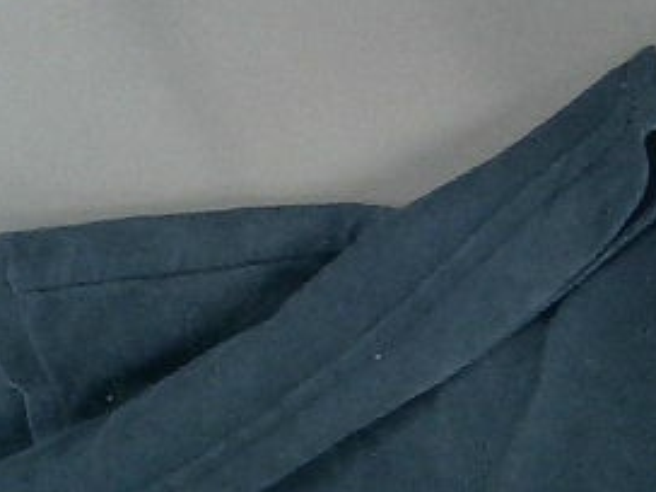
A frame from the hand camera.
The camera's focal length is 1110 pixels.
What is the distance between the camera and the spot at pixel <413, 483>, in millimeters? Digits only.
298
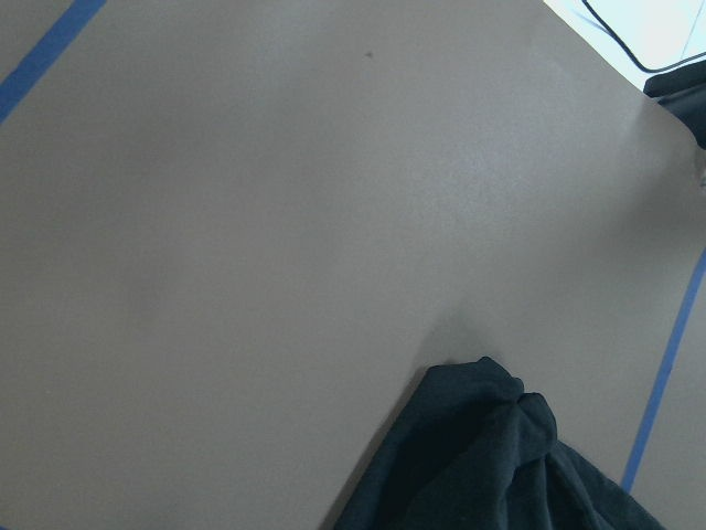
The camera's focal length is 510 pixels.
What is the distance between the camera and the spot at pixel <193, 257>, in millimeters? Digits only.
241
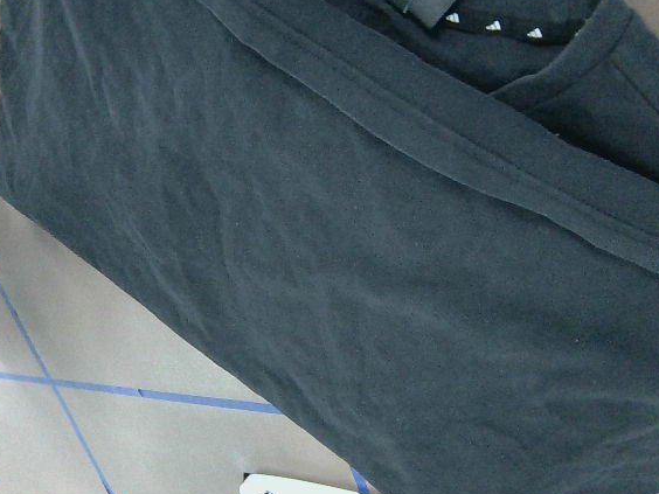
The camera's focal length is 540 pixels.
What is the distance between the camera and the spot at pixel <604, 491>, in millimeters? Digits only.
323
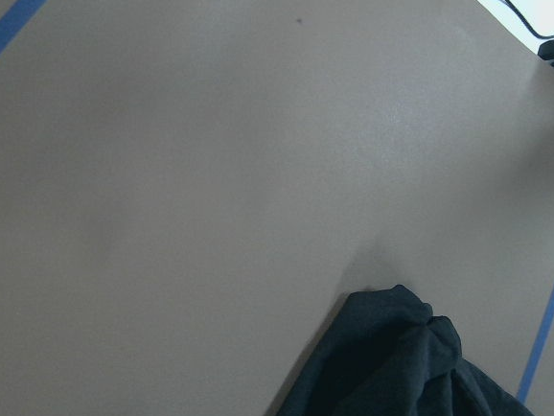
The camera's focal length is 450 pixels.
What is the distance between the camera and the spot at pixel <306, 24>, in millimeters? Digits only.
286
